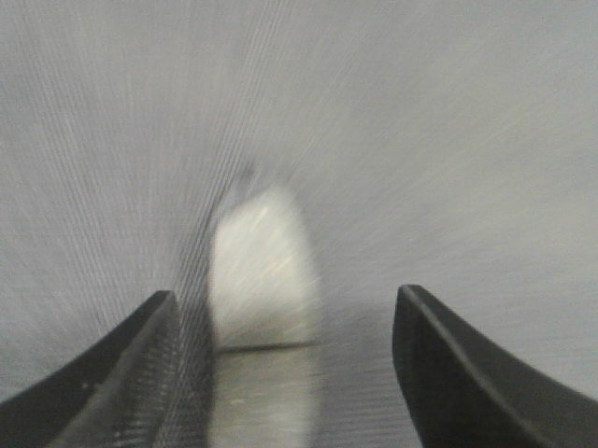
Q1. Guess how far the spot at pixel <553, 217> is from the lens. Round it.
A1. Around 20 centimeters.

Q2. How far is the spot at pixel <539, 133> from me, looking through this camera? Round it.
A2. The spot at pixel <539, 133> sits about 21 centimeters away.

Q3. What depth would a depth sensor at the camera report for the spot at pixel <408, 50>? Round it.
A3. 19 centimeters, roughly.

